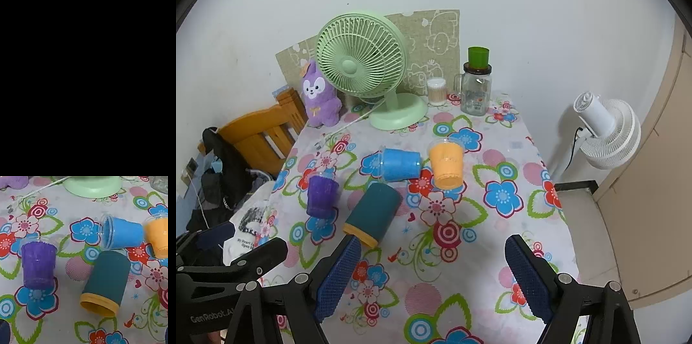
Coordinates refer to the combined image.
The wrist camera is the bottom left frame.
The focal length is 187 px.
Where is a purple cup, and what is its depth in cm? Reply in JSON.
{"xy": [37, 264], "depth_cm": 31.0}
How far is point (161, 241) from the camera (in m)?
0.359
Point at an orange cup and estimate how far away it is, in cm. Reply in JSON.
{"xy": [161, 237], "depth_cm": 35.9}
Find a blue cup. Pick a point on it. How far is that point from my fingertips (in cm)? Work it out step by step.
Where the fingertips would meet: pixel (85, 315), depth: about 13.1 cm
Blue cup: pixel (122, 233), depth: about 35.4 cm
Ahead = object depth - fingertip depth = 35.4 - 13.1 = 22.3 cm
Right of the fingertips: about 7.0 cm
Down from the fingertips: about -9.9 cm
Straight-line distance = sqrt(ahead^2 + right^2 + down^2) = sqrt(22.3^2 + 7.0^2 + (-9.9)^2) = 25.4 cm
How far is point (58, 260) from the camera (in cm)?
38.3
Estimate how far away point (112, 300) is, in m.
0.287
